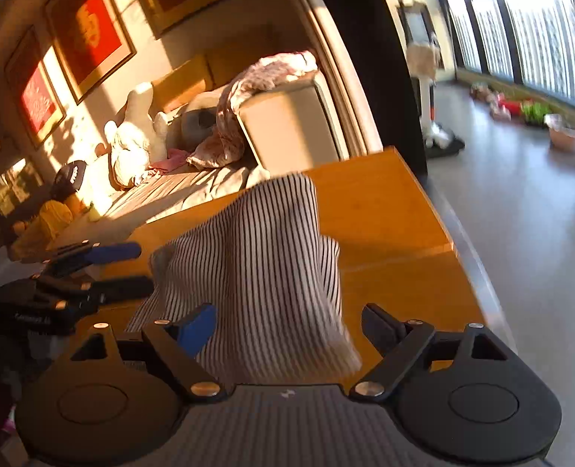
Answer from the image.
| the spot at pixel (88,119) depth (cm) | 163.3 |
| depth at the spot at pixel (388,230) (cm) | 28.5 |
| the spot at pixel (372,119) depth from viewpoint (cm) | 103.5 |
